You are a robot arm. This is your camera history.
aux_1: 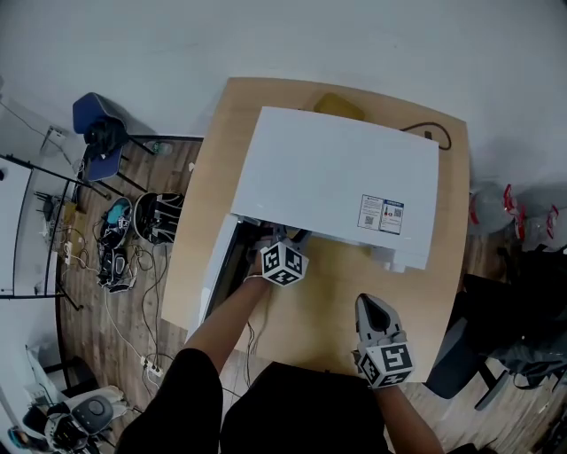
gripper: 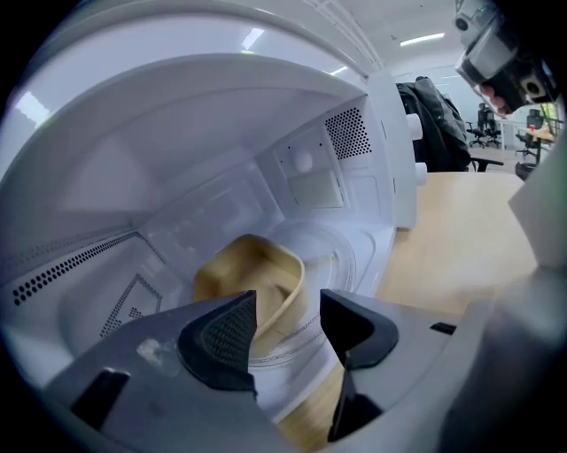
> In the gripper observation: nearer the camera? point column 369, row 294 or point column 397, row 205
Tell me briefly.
Point column 369, row 294, I think.
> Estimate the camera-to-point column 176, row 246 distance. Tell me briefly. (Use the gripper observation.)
20.3 centimeters, roughly.
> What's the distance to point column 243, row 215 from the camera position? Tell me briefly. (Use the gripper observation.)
It's 29.1 centimeters away.
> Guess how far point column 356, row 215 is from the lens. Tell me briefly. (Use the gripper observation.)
Close to 19.4 centimeters.
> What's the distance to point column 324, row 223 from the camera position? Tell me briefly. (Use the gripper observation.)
Somewhere near 23.7 centimeters.
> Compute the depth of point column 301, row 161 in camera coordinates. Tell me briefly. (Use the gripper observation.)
Looks like 20.6 centimeters.
